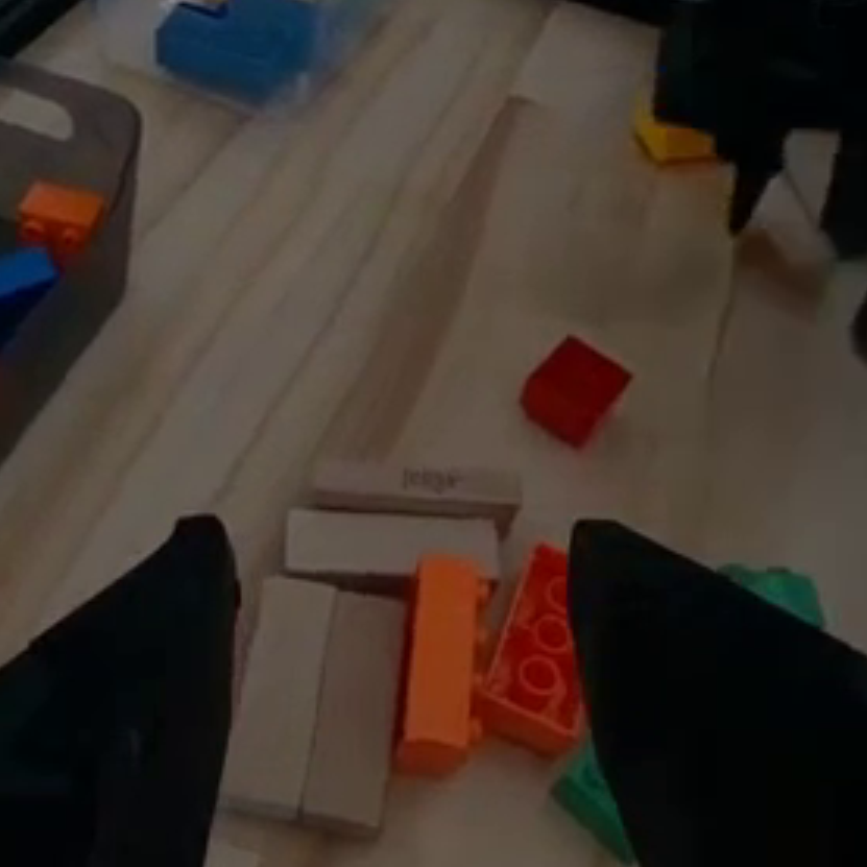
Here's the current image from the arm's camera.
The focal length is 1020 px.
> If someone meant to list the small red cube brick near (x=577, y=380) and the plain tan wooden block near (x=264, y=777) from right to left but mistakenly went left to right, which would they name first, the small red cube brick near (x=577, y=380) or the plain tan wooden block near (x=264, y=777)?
The plain tan wooden block
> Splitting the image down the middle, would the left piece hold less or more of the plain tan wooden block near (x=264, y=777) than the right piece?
More
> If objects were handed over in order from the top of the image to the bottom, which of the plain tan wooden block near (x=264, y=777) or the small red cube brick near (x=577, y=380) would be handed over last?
The plain tan wooden block
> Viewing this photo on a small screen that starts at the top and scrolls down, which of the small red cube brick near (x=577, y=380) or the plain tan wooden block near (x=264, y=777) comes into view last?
The plain tan wooden block
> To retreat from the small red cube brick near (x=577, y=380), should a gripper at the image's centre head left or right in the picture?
Left
